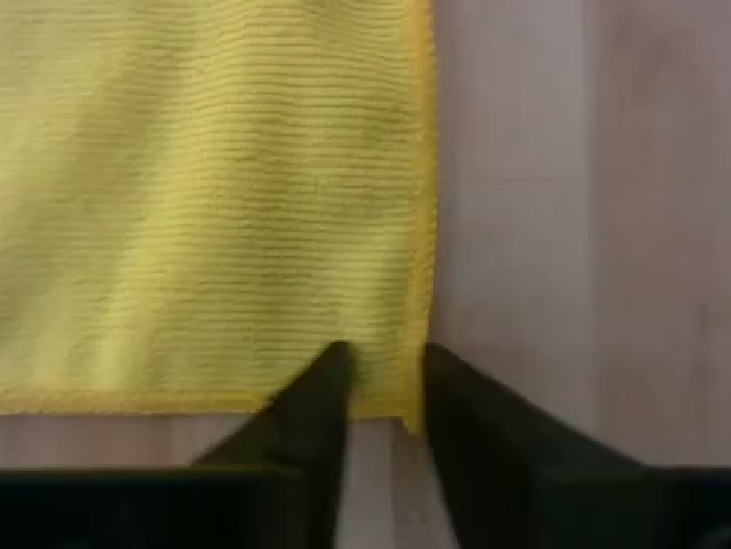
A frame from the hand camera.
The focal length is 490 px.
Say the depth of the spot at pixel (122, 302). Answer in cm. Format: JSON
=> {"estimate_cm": 8.7}
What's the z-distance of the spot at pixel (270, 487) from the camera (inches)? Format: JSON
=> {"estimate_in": 1.6}
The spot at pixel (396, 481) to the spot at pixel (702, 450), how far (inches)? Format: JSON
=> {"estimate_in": 2.1}
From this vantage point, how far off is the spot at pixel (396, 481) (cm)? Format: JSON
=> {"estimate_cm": 9.1}
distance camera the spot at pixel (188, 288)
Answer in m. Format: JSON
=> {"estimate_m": 0.087}
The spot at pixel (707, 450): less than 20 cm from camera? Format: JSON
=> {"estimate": true}
